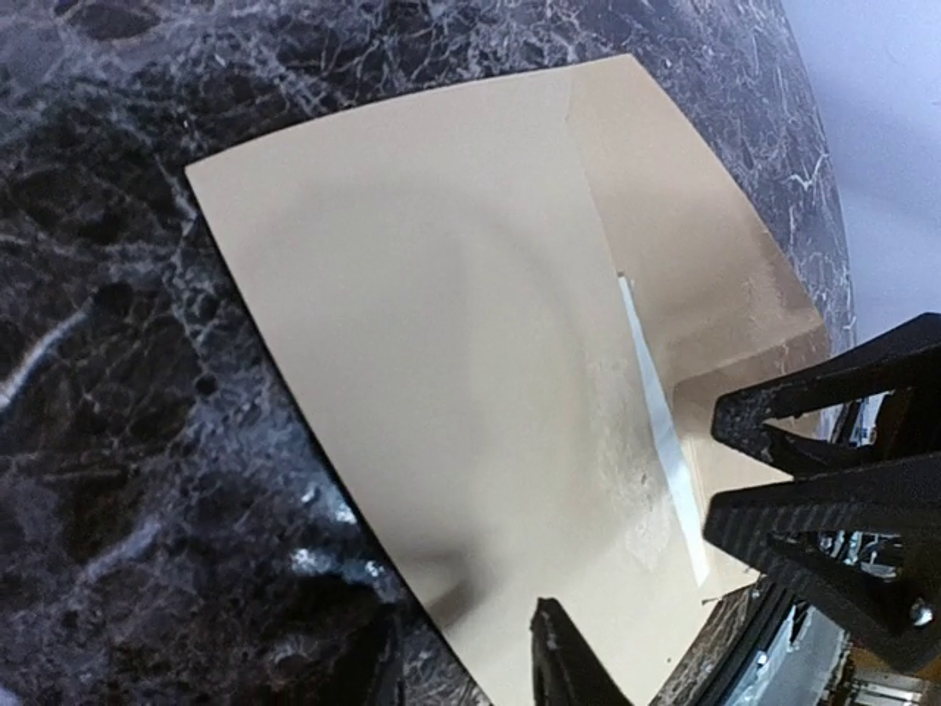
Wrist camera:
Q1. Would the gripper have to move left or right to meet the thin white strip at x=662, y=419?
A1. right

Q2. Distance the end effector must still advance to draw level with the envelope at x=505, y=396, in m?
A2. 0.033

Q3. I need to point straight at the envelope at x=505, y=396. How much left/right, how much up/down, in m? Use signs: + is right and down.
A3. [0.008, -0.035]

Q4. Looking down the gripper's axis, how far ahead of the tips is the thin white strip at x=662, y=419, in m?
A4. 0.067

